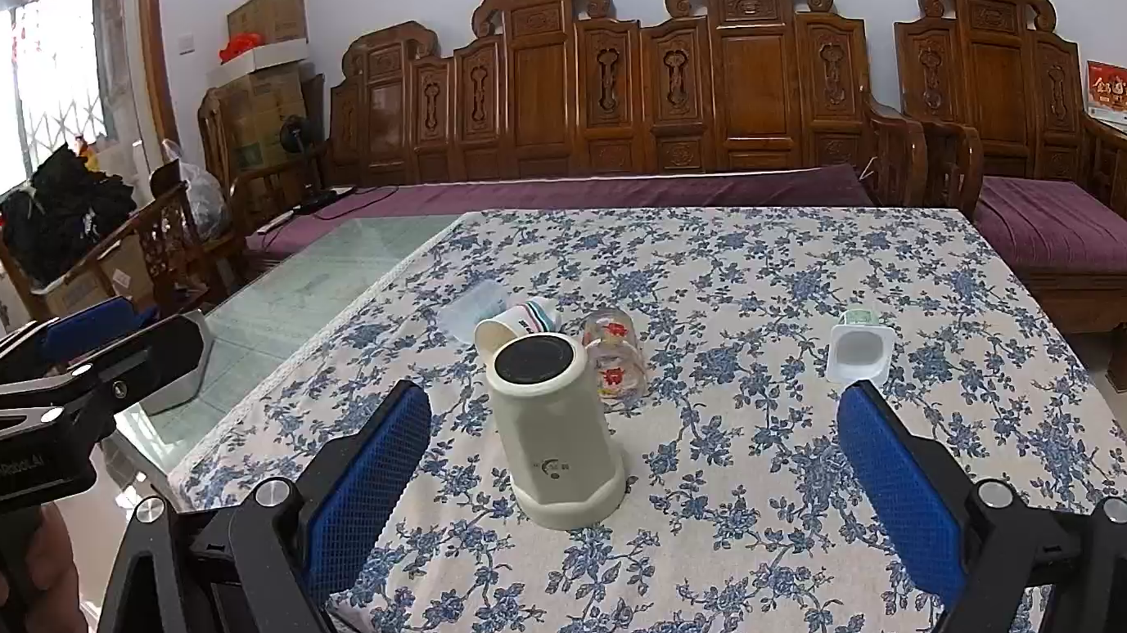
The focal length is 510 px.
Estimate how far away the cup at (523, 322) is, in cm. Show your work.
Real size ≈ 10.2 cm
Opposite edges: (475, 346), (556, 306)
Size in pixels = √((556 - 475)² + (346 - 306)²) = 90 px
Depth = focal length · real size / size in pixels = 510 · 10.2 / 90 = 57.8 cm
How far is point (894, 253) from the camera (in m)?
0.681
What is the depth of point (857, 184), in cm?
126.1
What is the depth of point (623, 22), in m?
1.503
